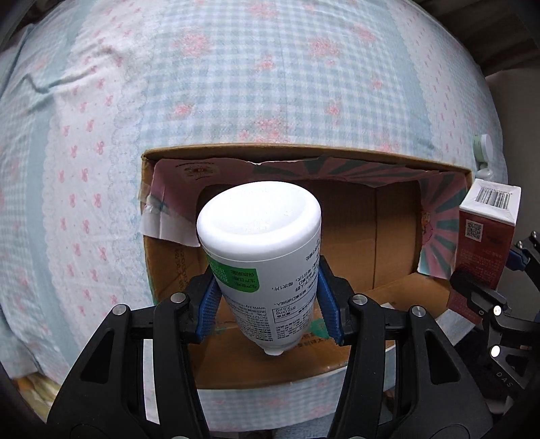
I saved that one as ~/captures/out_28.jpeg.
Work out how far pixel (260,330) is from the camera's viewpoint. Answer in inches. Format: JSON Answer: {"value_in": 4}
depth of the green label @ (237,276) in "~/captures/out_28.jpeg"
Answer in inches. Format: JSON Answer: {"value_in": 3}
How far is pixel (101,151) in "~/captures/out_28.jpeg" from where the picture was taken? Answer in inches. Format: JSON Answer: {"value_in": 6}
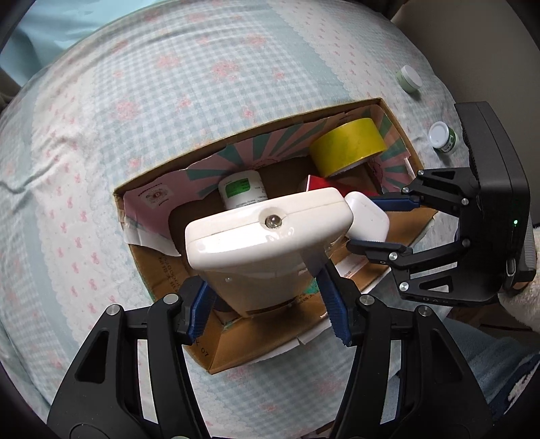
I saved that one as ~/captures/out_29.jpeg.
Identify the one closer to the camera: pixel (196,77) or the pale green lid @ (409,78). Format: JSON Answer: {"value": "pixel (196,77)"}
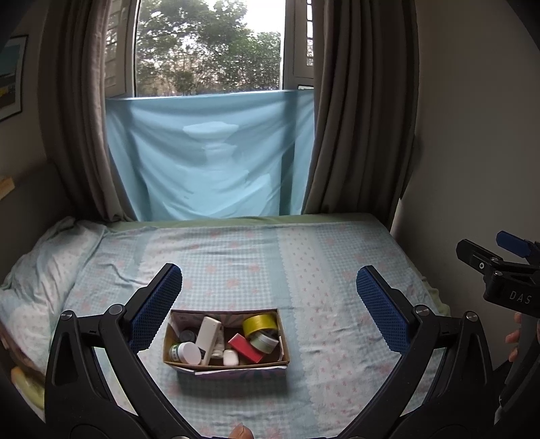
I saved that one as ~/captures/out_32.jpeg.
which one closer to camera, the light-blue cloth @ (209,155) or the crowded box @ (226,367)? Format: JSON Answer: {"value": "crowded box"}
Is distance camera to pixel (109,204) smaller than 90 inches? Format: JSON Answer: {"value": true}
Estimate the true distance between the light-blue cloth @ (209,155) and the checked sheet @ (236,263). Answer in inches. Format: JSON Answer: {"value_in": 24}
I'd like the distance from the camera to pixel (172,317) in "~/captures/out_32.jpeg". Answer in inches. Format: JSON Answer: {"value_in": 20}
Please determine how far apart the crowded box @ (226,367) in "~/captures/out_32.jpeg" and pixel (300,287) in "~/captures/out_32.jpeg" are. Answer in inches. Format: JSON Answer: {"value_in": 16}
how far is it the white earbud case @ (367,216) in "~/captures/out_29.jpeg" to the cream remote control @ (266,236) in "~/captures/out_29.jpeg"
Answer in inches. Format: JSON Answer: {"value_in": 5}
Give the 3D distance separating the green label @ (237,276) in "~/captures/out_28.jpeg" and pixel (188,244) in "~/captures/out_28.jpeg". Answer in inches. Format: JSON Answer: {"value_in": 4}
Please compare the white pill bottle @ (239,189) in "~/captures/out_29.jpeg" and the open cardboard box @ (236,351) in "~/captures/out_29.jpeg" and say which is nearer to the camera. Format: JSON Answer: {"value": "open cardboard box"}
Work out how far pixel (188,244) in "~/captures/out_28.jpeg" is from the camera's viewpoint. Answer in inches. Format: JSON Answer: {"value_in": 7}
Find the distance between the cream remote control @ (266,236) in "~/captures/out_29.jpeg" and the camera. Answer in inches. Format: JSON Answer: {"value_in": 3}
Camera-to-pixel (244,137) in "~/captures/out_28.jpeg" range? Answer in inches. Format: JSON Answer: {"value_in": 8}
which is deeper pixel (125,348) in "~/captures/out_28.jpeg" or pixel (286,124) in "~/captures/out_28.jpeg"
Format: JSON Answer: {"value": "pixel (286,124) in \"~/captures/out_28.jpeg\""}
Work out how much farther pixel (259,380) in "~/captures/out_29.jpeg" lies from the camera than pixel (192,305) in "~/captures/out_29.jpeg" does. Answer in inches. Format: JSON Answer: {"value_in": 5}
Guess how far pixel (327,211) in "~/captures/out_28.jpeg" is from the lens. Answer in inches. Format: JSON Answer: {"value_in": 8}
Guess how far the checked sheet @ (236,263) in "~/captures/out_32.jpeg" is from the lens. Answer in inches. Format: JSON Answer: {"value_in": 32}
